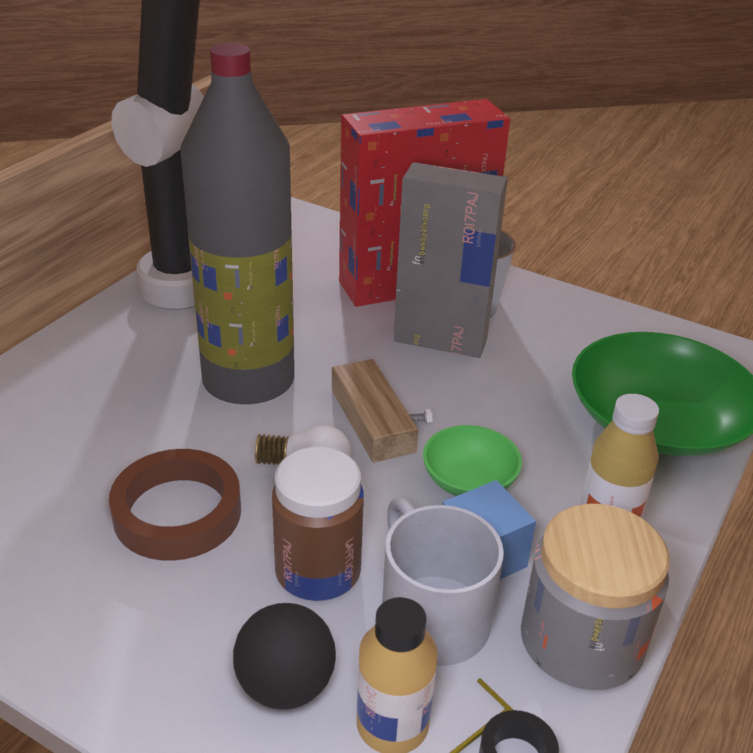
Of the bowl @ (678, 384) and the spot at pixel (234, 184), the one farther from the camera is the bowl @ (678, 384).
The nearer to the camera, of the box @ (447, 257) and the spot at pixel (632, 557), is the spot at pixel (632, 557).
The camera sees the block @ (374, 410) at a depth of 32.8 inches.
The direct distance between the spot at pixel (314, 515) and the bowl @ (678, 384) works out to 17.2 inches.
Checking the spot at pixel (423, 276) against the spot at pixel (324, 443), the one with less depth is the spot at pixel (324, 443).
